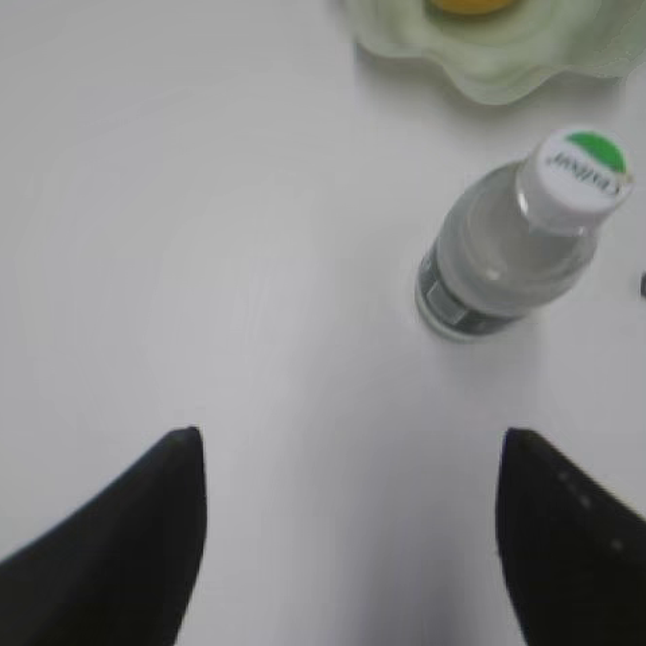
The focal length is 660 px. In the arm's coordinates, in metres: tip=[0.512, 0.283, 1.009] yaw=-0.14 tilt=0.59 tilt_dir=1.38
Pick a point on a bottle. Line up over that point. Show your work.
Bottle: pixel (516, 242)
Where the gripper would land: (327, 465)
Error right in the picture ≈ 0.063 m
Error up in the picture ≈ 0.081 m
Picture right, in the arm's axes = (cos(yaw), sin(yaw)) = (cos(-0.14), sin(-0.14)) = (0.990, -0.140)
Picture up, in the arm's axes = (-sin(yaw), cos(yaw)) = (0.140, 0.990)
Move = error right · picture right + error up · picture up = 0.063 · (0.990, -0.140) + 0.081 · (0.140, 0.990) = (0.074, 0.071) m
New position = tip + move = (0.512, 0.283) + (0.074, 0.071) = (0.586, 0.354) m
Distance to move = √(0.074² + 0.071²) = 0.103 m
Already lined up (within 0.02 m)? 0.103 ≥ 0.02, so no
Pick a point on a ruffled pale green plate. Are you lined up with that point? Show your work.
Ruffled pale green plate: pixel (498, 57)
Where the gripper would land: (327, 465)
Error right in the picture ≈ 0.096 m
Error up in the picture ≈ 0.233 m
Picture right, in the arm's axes = (cos(yaw), sin(yaw)) = (cos(-0.14), sin(-0.14)) = (0.990, -0.140)
Picture up, in the arm's axes = (-sin(yaw), cos(yaw)) = (0.140, 0.990)
Move = error right · picture right + error up · picture up = 0.096 · (0.990, -0.140) + 0.233 · (0.140, 0.990) = (0.128, 0.217) m
New position = tip + move = (0.512, 0.283) + (0.128, 0.217) = (0.640, 0.500) m
Distance to move = √(0.128² + 0.217²) = 0.252 m
Lined up (within 0.02 m)? 0.252 ≥ 0.02, so no
